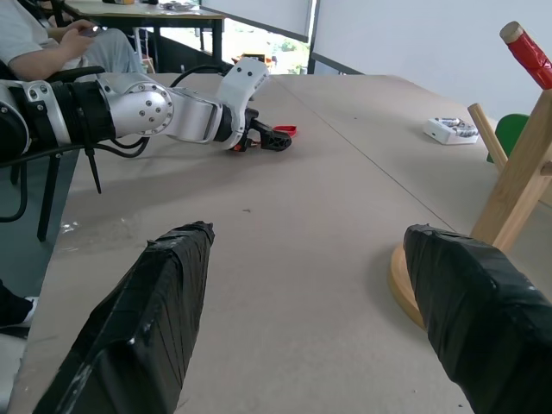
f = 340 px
farther object (point (369, 317) | point (202, 258)) = Point (369, 317)
point (249, 270)/point (300, 378) farther from lens = Point (249, 270)
nearer the camera, point (419, 193) or point (186, 351) = Point (186, 351)
line length point (369, 317) to point (249, 270) = 10.5 centimeters
depth reading for point (447, 122) = 59.7 centimeters
Euclidean point (419, 193)–point (186, 351) = 41.3 centimeters
straight-line distance point (447, 122) to point (202, 258) = 62.0 centimeters
